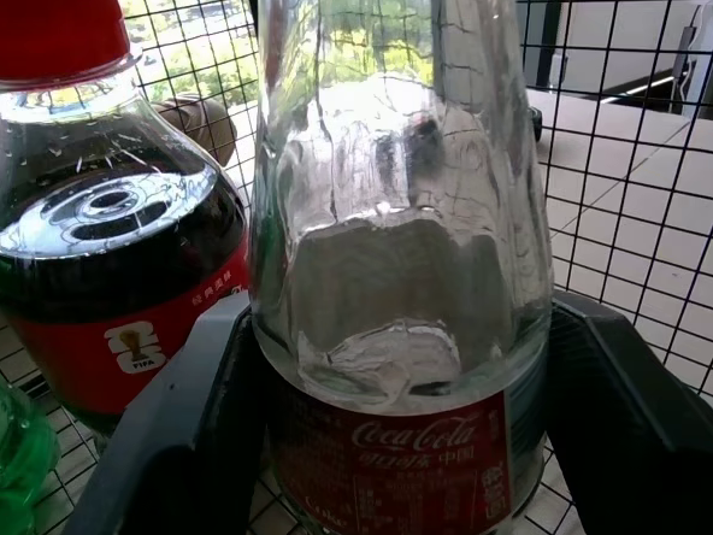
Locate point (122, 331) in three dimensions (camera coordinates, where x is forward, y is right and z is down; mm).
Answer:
(110, -54, 15)

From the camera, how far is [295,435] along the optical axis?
0.072 m

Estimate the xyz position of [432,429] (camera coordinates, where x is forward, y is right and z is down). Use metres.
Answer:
(0.063, 0.010, 0.021)

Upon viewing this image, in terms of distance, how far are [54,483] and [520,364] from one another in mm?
182

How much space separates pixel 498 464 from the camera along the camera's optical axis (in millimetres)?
67

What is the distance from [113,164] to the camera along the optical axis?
0.379 ft

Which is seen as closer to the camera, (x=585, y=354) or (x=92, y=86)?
(x=585, y=354)

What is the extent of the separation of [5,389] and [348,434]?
140 millimetres

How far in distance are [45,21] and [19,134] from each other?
0.092ft

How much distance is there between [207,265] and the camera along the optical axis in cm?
11.9

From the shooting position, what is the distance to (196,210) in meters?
0.118

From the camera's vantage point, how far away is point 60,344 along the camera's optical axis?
11.1cm

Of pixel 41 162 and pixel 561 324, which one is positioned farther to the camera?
pixel 41 162

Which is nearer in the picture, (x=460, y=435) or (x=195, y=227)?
(x=460, y=435)

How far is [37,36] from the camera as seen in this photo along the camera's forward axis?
0.095 meters

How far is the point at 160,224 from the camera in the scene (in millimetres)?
111

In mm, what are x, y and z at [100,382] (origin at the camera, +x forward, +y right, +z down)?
(118, -64, 29)

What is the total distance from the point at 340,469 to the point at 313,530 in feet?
0.056

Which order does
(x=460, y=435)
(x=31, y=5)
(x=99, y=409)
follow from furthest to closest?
(x=99, y=409) → (x=31, y=5) → (x=460, y=435)

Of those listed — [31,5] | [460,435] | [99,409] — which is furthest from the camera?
[99,409]

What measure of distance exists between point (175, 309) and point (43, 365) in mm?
39

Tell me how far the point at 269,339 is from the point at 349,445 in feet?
0.063

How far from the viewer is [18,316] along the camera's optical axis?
4.29 inches
